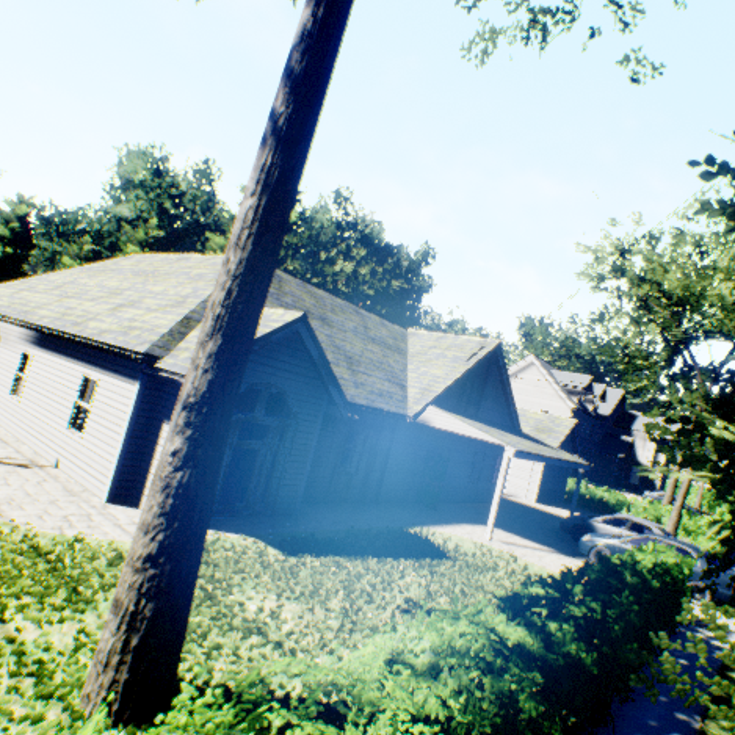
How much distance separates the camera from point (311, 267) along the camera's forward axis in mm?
78365

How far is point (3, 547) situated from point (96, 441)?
181 inches

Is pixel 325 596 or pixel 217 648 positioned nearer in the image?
pixel 217 648

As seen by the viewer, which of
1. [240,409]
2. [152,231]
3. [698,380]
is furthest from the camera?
[152,231]

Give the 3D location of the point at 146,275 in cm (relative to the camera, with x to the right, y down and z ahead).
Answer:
(-841, -353, 2041)

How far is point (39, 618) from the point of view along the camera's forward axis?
6.55 metres

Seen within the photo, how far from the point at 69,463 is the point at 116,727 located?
9894 millimetres

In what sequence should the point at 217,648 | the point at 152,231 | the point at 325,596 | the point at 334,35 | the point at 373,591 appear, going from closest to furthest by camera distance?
1. the point at 334,35
2. the point at 217,648
3. the point at 325,596
4. the point at 373,591
5. the point at 152,231

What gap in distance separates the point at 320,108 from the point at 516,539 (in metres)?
16.5

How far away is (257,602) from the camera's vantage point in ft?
27.5

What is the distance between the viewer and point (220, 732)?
287 centimetres

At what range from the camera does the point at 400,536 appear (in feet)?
47.7

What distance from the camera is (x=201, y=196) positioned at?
2667 inches

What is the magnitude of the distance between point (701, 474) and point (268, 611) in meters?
6.64

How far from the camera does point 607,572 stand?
8076 mm

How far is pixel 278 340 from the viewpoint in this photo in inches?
518

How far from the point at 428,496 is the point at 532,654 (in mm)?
15714

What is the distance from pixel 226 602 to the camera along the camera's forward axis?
811cm

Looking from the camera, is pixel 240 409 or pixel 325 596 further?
pixel 240 409

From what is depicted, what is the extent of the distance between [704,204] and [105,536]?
10627 millimetres

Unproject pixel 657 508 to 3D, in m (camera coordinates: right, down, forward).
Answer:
(19.67, 9.59, 31.95)

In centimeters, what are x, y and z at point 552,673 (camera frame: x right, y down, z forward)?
(187, 308, 482)

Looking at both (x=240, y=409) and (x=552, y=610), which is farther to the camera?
(x=240, y=409)
